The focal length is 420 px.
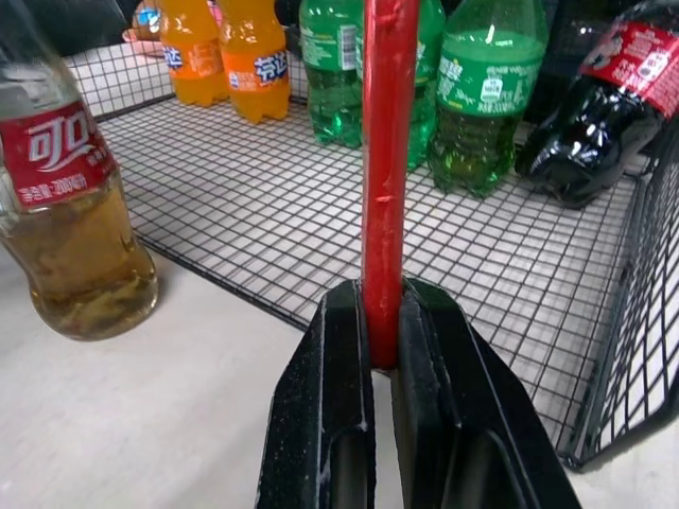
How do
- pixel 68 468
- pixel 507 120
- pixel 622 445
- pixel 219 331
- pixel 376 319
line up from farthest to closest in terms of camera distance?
pixel 507 120 > pixel 219 331 > pixel 68 468 > pixel 622 445 > pixel 376 319

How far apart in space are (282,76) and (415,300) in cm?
35.3

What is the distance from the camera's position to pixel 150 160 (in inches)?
13.98

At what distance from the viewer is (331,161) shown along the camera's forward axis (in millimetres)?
347

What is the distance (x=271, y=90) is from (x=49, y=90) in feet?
0.837

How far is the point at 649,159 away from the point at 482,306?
0.211 m

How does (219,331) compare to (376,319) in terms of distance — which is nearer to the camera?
(376,319)

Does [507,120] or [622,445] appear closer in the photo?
[622,445]

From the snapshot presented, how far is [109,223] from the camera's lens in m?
0.186

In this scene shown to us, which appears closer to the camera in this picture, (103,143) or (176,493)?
(176,493)

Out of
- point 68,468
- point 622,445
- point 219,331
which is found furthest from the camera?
point 219,331

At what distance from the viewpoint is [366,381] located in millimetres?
64

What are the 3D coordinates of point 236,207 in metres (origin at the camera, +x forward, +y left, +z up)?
(0.293, 0.069, 0.031)

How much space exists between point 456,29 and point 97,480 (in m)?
0.285

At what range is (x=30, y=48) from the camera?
0.145 meters

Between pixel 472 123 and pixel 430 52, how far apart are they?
6.0 cm

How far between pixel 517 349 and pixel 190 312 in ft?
0.531

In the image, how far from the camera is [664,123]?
0.244 m

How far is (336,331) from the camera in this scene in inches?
2.93

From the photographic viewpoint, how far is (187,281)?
23.4 cm

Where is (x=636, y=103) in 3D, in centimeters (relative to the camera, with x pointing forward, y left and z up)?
(23.6, -17.3, 8.5)

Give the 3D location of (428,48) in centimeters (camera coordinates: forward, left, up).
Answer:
(27.5, -6.2, 13.5)

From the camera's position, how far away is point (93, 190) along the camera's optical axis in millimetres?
174
